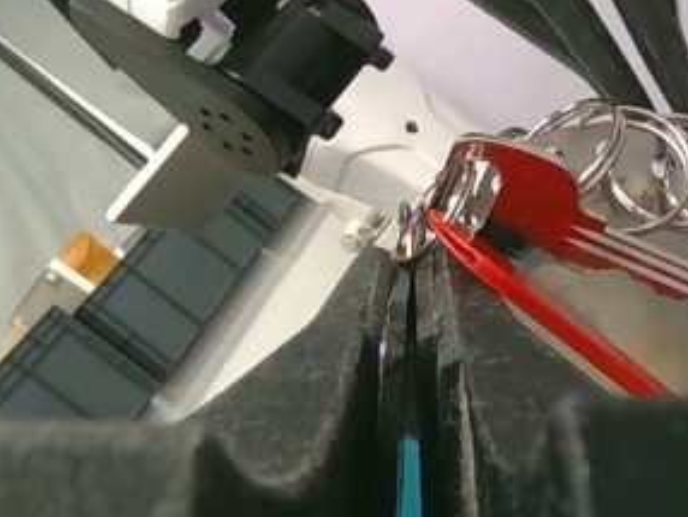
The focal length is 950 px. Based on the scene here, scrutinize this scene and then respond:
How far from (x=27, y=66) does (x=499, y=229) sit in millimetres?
3211

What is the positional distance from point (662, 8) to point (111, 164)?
3.019 metres

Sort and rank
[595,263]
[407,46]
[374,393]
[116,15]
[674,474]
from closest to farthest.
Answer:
1. [674,474]
2. [374,393]
3. [595,263]
4. [116,15]
5. [407,46]

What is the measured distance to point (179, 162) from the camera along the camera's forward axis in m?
1.056

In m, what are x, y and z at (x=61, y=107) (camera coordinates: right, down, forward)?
(-0.901, -0.491, 3.090)

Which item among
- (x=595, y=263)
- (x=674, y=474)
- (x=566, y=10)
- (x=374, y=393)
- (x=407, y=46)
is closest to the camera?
(x=674, y=474)

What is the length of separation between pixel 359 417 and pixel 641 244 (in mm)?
74

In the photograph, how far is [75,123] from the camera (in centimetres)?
308.4

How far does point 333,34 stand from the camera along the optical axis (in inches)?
17.55

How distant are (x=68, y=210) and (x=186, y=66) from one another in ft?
8.538

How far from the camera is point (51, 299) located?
251.5 cm

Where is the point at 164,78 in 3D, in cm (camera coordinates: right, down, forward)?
(-8.4, -8.5, 44.7)

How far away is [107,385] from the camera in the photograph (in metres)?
2.385

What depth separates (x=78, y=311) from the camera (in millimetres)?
2446

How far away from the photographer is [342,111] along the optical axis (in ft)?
1.456

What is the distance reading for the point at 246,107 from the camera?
1.407ft

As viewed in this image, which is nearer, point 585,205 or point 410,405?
point 410,405

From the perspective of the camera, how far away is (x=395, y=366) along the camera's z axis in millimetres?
110

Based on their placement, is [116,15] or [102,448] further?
[116,15]

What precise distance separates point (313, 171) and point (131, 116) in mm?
2817

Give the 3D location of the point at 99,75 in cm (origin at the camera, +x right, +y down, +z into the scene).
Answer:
(-80.9, -61.4, 318.9)

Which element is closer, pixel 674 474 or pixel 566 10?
pixel 674 474
